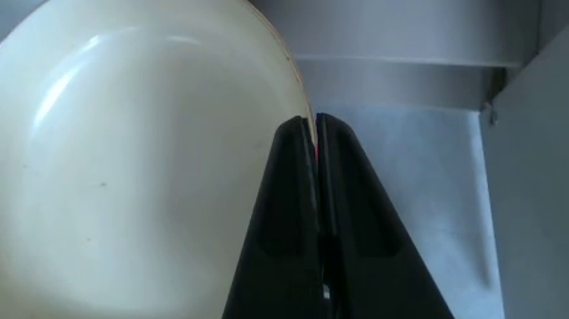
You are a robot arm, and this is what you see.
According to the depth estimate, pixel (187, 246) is 164 mm from the camera.
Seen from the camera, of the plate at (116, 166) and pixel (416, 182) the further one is pixel (416, 182).
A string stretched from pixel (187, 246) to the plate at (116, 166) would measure 44 mm.
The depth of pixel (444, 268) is 893 mm.
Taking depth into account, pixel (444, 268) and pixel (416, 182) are 186 mm apart.
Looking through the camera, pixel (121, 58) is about 169 mm away.
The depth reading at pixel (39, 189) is 167 mm.
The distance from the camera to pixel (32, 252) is 161 mm.
